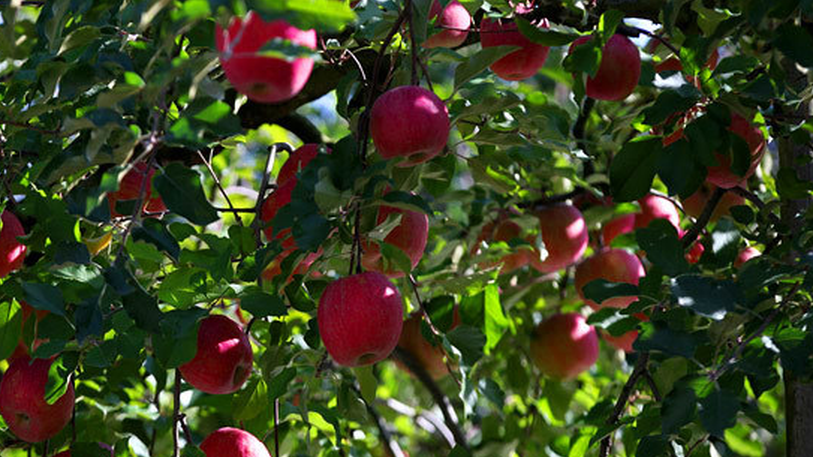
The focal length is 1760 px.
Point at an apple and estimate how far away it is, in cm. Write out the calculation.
Location: (264, 66)
Endpoints: (217, 32), (306, 81)
Size in the image = sqrt((306 - 217)^2 + (81 - 32)^2) = 102 px
Physical size ≈ 8.2 cm
Depth = focal length * physical size / size in the image = 1760 * 8.2 / 102 = 141.5 cm
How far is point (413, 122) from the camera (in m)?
1.606
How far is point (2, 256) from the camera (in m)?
1.871
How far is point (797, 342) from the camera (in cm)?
155.2
